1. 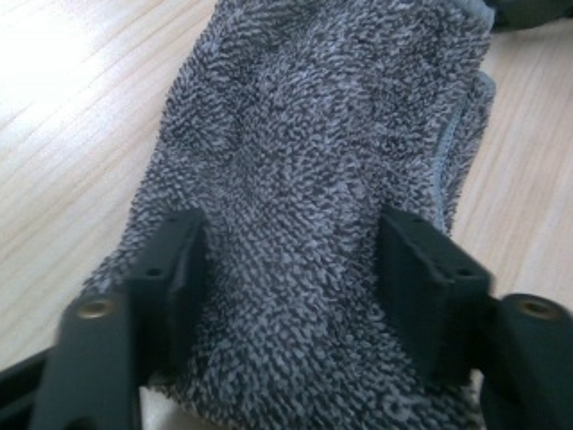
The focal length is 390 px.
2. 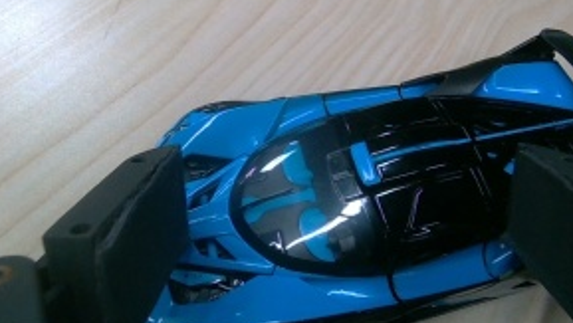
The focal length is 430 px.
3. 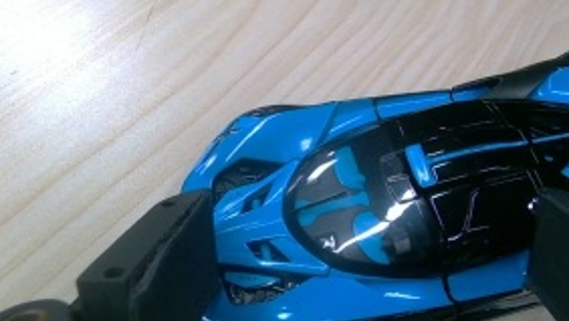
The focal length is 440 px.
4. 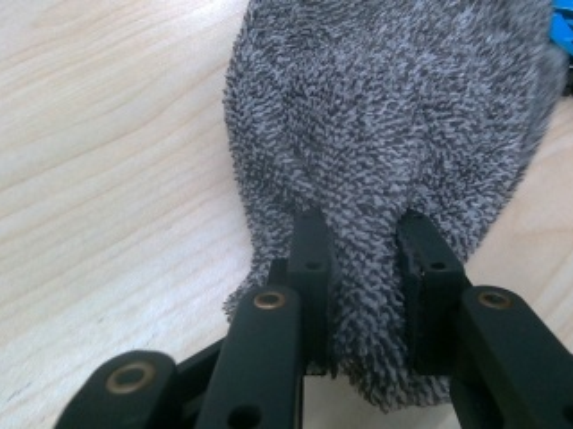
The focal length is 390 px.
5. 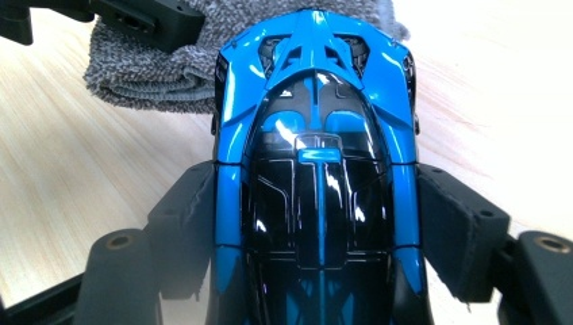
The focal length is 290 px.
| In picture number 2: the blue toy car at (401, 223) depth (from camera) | 10 cm |
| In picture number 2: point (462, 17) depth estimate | 18 cm |
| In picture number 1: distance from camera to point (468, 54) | 13 cm |
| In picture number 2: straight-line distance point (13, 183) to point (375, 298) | 11 cm |
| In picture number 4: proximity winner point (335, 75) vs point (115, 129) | point (335, 75) |
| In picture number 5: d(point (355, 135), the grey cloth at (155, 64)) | 11 cm |
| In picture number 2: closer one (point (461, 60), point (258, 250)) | point (258, 250) |
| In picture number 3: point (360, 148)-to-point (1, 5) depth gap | 8 cm |
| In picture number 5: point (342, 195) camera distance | 8 cm |
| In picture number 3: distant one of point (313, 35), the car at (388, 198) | point (313, 35) |
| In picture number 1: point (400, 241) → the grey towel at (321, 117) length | 4 cm |
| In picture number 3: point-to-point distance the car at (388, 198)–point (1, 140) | 12 cm |
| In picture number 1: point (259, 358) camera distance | 8 cm |
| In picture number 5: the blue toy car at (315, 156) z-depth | 8 cm |
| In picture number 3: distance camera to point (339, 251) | 10 cm |
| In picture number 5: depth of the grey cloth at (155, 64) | 14 cm |
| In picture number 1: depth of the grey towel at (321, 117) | 11 cm |
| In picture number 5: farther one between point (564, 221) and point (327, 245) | point (564, 221) |
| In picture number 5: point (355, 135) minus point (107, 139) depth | -15 cm |
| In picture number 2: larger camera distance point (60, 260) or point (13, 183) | point (13, 183) |
